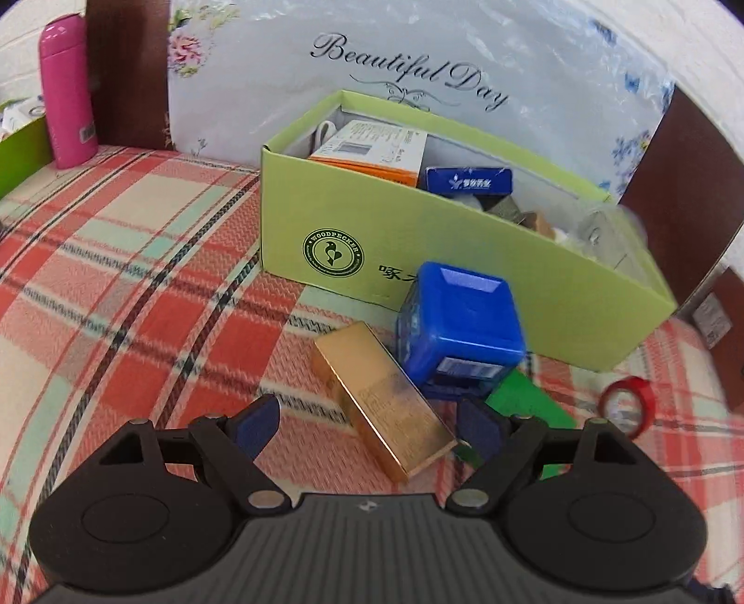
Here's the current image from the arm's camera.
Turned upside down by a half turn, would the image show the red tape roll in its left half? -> Yes.
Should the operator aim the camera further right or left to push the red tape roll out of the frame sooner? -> Left.
